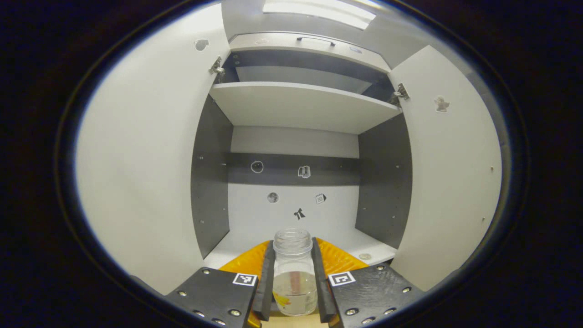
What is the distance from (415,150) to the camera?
0.847 ft

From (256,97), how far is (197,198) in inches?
11.87

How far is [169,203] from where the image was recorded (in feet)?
0.509

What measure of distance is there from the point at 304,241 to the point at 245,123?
46.1 centimetres

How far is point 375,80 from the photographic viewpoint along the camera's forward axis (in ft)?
1.200

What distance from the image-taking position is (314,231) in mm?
487

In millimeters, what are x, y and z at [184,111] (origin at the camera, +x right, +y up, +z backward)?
(-176, 104, -176)

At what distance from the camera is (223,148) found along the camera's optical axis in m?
0.406

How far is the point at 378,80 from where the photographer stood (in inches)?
14.05

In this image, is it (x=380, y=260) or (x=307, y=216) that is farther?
(x=307, y=216)

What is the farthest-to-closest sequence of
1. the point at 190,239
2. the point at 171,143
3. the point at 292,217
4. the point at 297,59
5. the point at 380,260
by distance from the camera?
the point at 292,217
the point at 297,59
the point at 380,260
the point at 190,239
the point at 171,143

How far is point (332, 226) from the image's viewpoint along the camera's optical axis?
498 millimetres

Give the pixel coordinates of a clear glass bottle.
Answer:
(294, 278)

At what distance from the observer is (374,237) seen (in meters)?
0.385

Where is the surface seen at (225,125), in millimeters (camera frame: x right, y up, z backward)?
(-203, 145, -404)

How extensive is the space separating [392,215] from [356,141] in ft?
1.143

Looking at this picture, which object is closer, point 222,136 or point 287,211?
point 222,136

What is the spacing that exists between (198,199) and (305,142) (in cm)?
39.6

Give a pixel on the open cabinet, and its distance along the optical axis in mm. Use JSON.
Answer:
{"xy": [296, 181], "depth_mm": 492}
